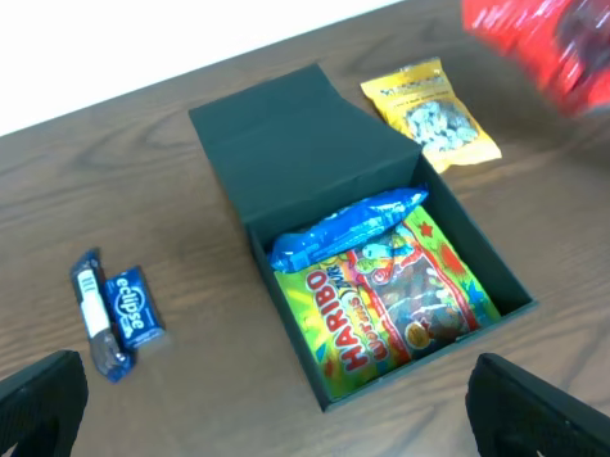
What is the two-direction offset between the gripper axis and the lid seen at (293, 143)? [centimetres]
Right by 2.5 centimeters / down by 6.0 centimeters.
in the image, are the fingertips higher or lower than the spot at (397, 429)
Higher.
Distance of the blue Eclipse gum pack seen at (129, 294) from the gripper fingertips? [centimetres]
About 37.6 centimeters.
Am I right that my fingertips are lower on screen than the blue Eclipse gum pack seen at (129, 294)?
Yes.
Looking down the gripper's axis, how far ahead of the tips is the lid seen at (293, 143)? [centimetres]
About 42.9 centimeters.
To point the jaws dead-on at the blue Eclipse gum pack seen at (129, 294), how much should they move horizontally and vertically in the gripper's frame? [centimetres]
Left by 15.1 centimeters / down by 18.5 centimeters.
